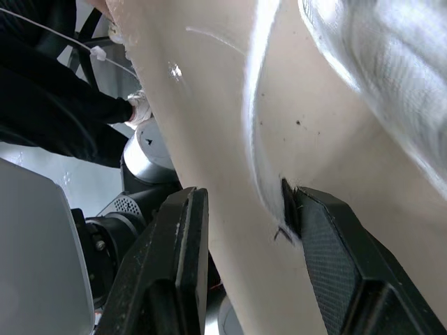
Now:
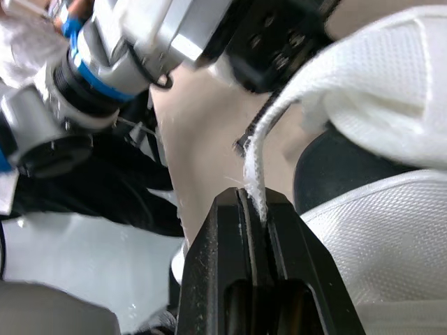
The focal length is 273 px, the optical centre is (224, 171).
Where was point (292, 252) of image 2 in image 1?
on the gripper
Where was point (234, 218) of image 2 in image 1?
on the gripper
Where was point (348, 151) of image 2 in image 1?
out of view
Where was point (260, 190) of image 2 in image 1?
moved
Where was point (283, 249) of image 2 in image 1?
on the gripper
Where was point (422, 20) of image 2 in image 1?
out of view
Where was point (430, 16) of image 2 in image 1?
out of view
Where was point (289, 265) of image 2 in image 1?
on the gripper
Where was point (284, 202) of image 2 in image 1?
on the gripper
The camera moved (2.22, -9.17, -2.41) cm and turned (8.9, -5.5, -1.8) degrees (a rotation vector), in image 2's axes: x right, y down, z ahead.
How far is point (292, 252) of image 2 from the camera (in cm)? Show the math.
In image 1: it moves with the camera, so can't triangulate
Depth by eye ≈ 6.2 cm
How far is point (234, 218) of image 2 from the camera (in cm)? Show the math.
In image 1: it moves with the camera, so can't triangulate
Depth by eye ≈ 6.8 cm
